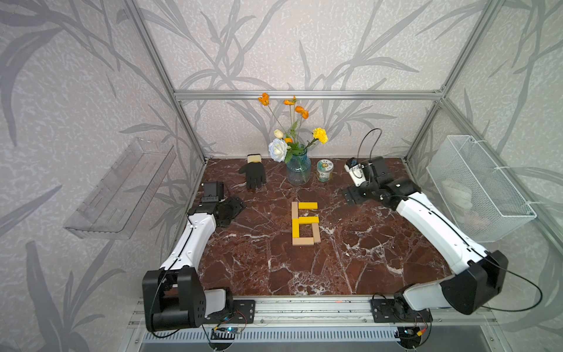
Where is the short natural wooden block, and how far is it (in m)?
(294, 205), 1.020 m
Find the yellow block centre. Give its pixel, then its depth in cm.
(303, 219), 98.0 cm
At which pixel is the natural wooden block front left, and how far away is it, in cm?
(308, 241), 91.2 cm
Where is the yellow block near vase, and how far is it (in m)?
(301, 206), 1.022 m
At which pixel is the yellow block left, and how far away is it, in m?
(296, 222), 0.966 m
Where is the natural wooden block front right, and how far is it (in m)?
(316, 235), 0.925 m
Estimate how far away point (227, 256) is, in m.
0.881
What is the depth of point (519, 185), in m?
0.636
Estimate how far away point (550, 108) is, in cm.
58.2
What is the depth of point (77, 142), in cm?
56.3
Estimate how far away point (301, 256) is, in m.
0.880
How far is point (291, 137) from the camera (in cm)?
99.0
